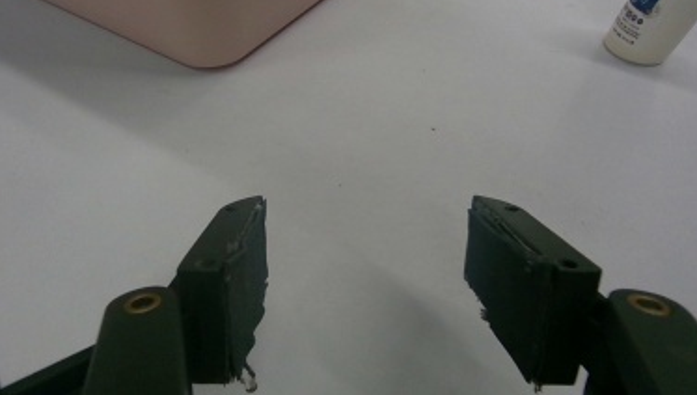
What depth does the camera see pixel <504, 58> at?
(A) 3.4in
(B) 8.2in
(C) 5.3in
(B) 8.2in
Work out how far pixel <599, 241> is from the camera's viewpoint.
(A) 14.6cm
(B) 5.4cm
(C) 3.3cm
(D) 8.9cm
(A) 14.6cm
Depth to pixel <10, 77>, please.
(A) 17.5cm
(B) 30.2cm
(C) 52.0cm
(A) 17.5cm
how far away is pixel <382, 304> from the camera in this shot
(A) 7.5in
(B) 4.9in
(B) 4.9in
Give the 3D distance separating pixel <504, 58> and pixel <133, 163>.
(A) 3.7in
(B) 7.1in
(B) 7.1in
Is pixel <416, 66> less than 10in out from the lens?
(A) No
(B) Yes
(B) Yes
